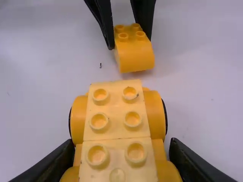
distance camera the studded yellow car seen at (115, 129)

3 in

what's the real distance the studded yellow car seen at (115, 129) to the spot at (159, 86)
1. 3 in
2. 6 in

1

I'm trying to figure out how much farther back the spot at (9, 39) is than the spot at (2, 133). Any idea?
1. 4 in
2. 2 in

1

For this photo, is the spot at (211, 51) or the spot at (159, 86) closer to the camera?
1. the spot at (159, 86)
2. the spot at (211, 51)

1

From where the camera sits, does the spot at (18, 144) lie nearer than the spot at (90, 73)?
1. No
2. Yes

2

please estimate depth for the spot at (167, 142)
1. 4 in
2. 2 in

1

